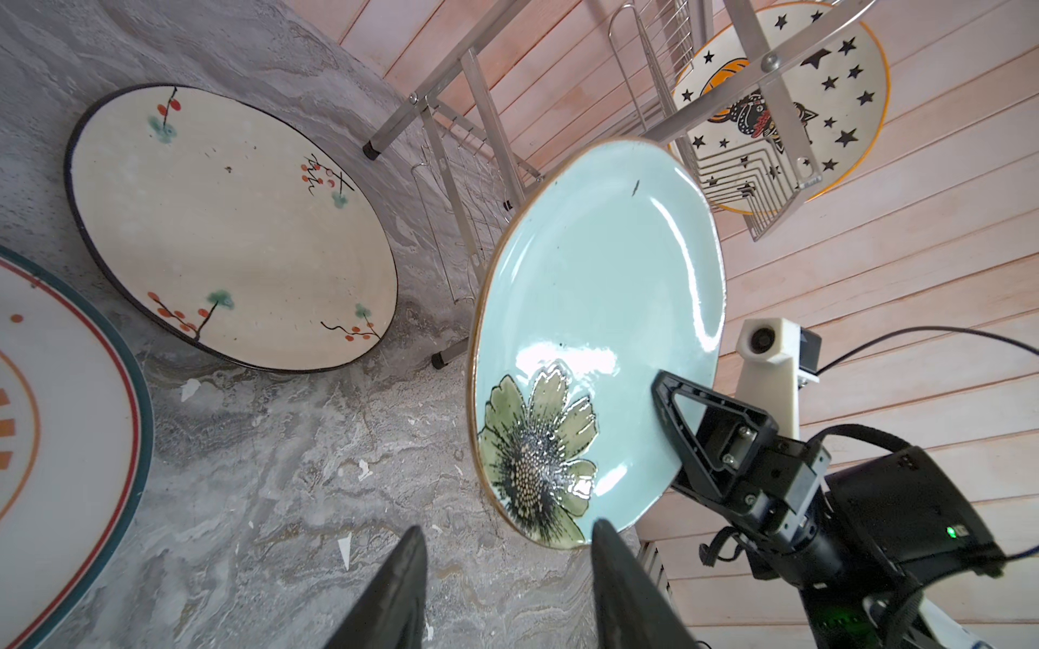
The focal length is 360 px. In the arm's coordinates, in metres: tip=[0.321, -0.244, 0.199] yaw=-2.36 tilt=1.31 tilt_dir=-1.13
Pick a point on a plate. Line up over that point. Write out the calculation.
Plate: pixel (600, 307)
Where the gripper would land: (213, 599)
Gap right in the picture ~ 0.060 m
Gap up in the picture ~ 0.112 m
Picture right, in the arm's axes = (cos(yaw), sin(yaw)) = (cos(-2.36), sin(-2.36)) = (-0.710, -0.704)
Picture up, in the arm's axes = (-sin(yaw), cos(yaw)) = (0.704, -0.710)
Move = gap right * picture right + gap up * picture up = 0.060 * (-0.710, -0.704) + 0.112 * (0.704, -0.710) = (0.036, -0.122) m
New position = tip + move = (0.321, -0.244) + (0.036, -0.122) = (0.357, -0.366) m
Distance to move = sqrt(0.036**2 + (-0.122)**2) = 0.127 m
Lined up to begin with (within 0.02 m)? 0.127 >= 0.02, so no
